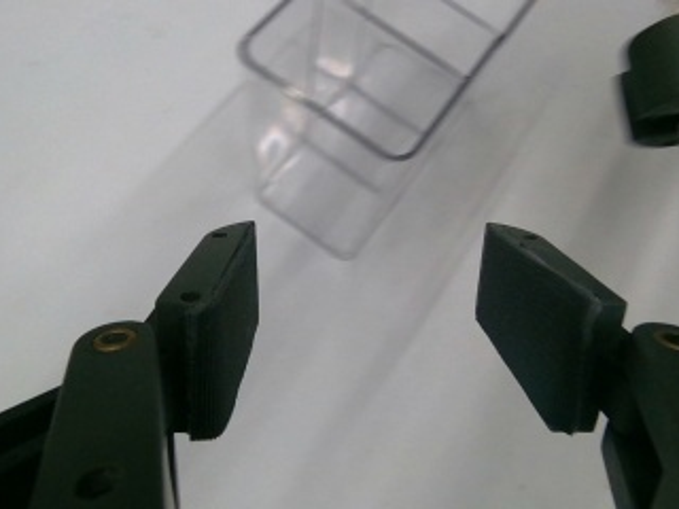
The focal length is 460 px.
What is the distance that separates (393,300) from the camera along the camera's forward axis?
0.737 ft

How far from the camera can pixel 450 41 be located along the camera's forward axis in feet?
0.908

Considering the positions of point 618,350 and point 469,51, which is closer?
point 618,350

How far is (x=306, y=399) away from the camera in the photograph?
0.205 meters

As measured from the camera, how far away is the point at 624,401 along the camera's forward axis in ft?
0.239

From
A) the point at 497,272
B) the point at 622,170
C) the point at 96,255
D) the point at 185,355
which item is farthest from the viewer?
the point at 622,170

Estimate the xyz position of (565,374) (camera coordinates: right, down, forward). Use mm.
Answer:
(39, 21, 80)

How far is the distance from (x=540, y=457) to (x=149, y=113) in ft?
0.832

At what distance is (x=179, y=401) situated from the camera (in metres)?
0.074

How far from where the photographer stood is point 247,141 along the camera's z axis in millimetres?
239

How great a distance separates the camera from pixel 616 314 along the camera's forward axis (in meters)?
0.074

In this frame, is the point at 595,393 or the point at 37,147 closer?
the point at 595,393

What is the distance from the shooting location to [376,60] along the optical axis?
0.264 m

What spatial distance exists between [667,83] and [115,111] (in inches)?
9.11

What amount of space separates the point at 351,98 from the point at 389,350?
138mm

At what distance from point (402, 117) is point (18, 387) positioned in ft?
0.736

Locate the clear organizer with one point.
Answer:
[368, 96]

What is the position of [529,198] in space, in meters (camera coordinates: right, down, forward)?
(0.104, -0.031, 0.252)
